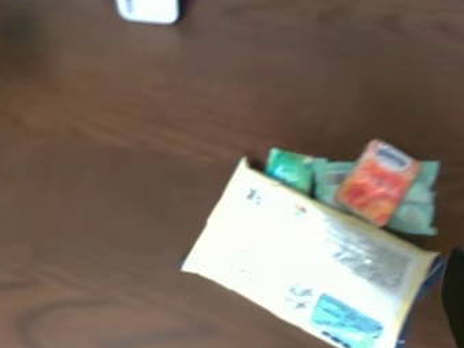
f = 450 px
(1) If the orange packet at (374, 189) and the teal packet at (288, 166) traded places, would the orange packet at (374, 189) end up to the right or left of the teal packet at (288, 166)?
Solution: left
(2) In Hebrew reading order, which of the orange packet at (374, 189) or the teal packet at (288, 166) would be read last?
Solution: the teal packet
